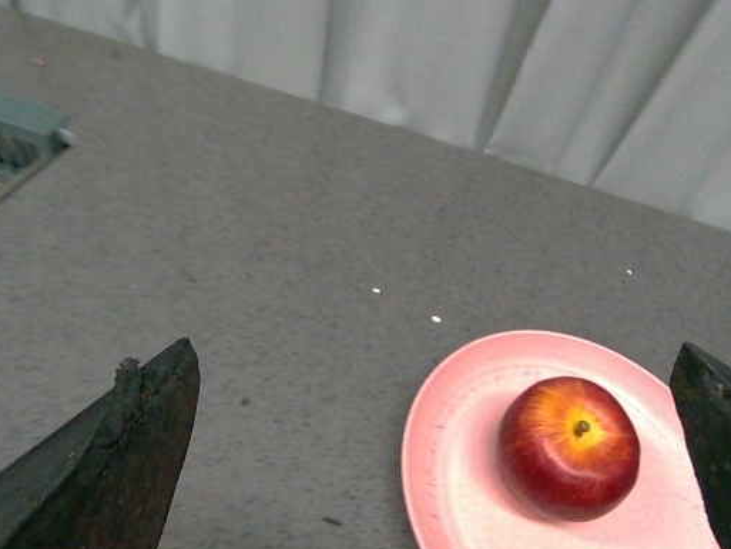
Q: Which has the lower depth value, the apple seen at column 567, row 447 or the spot at column 177, row 204?
A: Of the apple seen at column 567, row 447 and the spot at column 177, row 204, nearest the camera position is the apple seen at column 567, row 447.
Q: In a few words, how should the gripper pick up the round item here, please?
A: Gently, around its sides, without squeezing hard.
Q: depth from camera for the spot at column 673, row 388
A rough figure will do.
A: From the viewpoint of this photo, the spot at column 673, row 388 is 10 cm away.
Q: What depth would a depth sensor at the camera report for the plate seen at column 458, row 508? A rough figure will do.
A: The z-distance from the camera to the plate seen at column 458, row 508 is 35 cm.
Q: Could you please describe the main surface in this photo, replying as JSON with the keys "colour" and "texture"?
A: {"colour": "grey", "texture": "speckled"}
Q: Tell me the distance between the apple seen at column 567, row 447 and the plate seen at column 458, row 508. A rough figure will do.
A: A string stretched from the apple seen at column 567, row 447 to the plate seen at column 458, row 508 would measure 8 cm.
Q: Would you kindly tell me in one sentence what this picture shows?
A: A red and yellow apple sits on a pink plate on a grey speckled surface, with pale draped fabric behind and dark gripper fingers at the edges.
